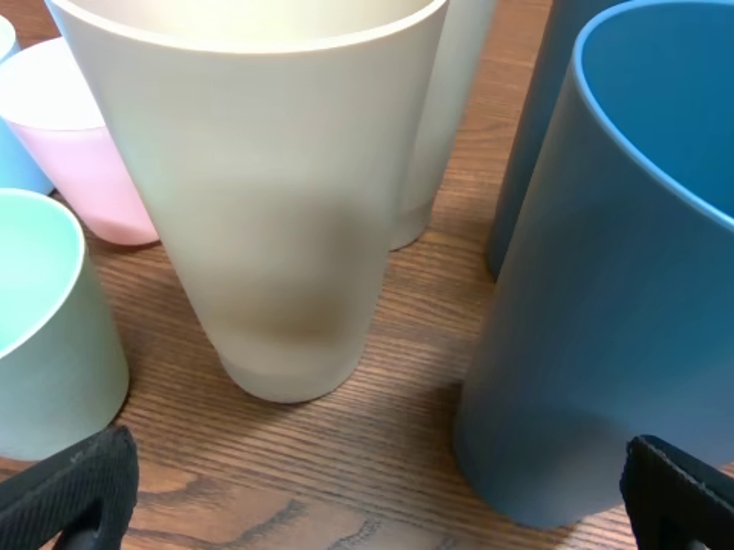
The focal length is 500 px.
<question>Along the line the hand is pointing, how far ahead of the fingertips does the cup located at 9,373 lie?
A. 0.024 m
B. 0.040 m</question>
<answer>B. 0.040 m</answer>
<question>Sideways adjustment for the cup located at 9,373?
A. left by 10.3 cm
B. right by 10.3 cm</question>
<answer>A. left by 10.3 cm</answer>
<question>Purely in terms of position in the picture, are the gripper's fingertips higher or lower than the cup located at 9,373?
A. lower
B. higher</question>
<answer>A. lower</answer>
